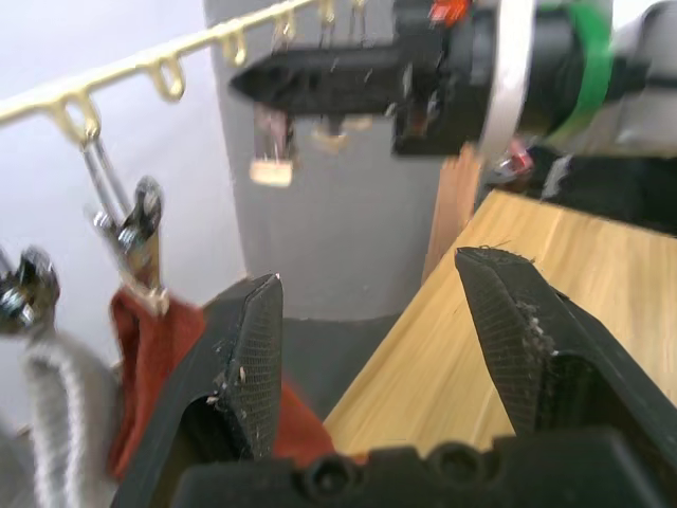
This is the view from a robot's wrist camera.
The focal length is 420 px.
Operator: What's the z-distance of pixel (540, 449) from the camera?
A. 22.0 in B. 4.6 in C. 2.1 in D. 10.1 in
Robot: C
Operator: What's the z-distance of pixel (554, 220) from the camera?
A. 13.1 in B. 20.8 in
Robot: B
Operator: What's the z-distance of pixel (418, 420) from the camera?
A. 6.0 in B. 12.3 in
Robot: B
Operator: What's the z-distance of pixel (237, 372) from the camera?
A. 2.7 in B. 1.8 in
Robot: A
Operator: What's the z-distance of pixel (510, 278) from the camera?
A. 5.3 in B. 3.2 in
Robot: B
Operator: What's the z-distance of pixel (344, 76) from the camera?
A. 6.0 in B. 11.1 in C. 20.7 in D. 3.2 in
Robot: A
